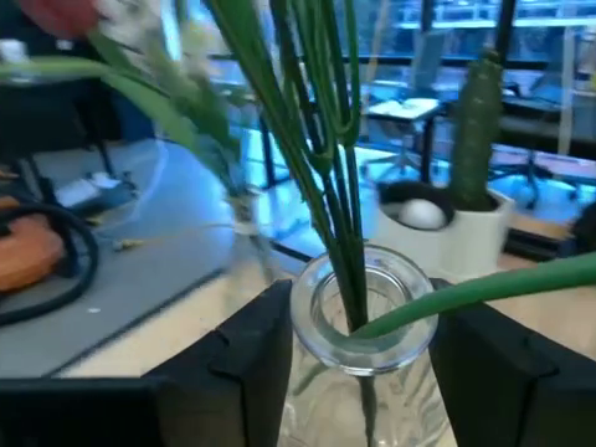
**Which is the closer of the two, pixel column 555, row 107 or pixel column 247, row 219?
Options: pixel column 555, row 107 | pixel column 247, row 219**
pixel column 247, row 219

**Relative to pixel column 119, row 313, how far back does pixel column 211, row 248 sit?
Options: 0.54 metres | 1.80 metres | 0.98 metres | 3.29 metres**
0.54 metres

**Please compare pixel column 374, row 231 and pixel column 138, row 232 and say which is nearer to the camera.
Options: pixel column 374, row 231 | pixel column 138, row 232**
pixel column 374, row 231

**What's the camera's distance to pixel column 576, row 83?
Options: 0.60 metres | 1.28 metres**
1.28 metres

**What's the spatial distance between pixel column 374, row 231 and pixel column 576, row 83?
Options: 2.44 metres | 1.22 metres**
1.22 metres

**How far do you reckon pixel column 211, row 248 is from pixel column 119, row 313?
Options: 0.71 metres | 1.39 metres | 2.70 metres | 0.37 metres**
0.71 metres

